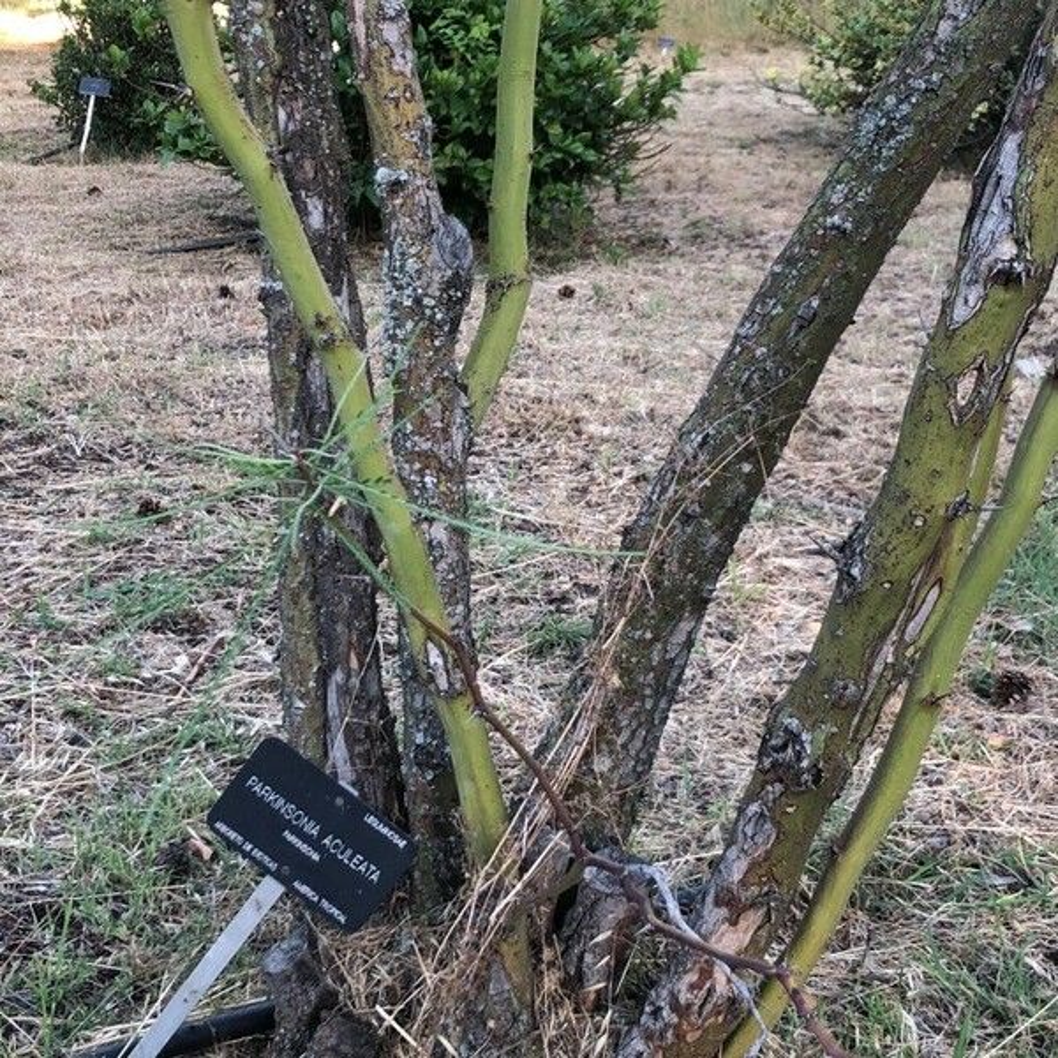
> What would the plant label sign at 311,834 measure tip to tip?
Roughly 0.4 ft
